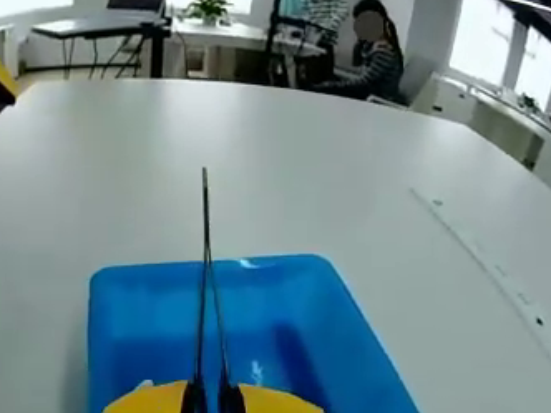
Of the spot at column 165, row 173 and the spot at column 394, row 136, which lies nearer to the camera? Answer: the spot at column 165, row 173
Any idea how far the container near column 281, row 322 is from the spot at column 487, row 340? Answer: 6.9 in
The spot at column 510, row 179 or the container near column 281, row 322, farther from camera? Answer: the spot at column 510, row 179
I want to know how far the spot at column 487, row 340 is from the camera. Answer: 9.0 in
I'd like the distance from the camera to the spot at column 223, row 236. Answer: 10.7 in
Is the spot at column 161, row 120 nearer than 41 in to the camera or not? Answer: yes
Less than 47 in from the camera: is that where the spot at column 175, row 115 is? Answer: yes
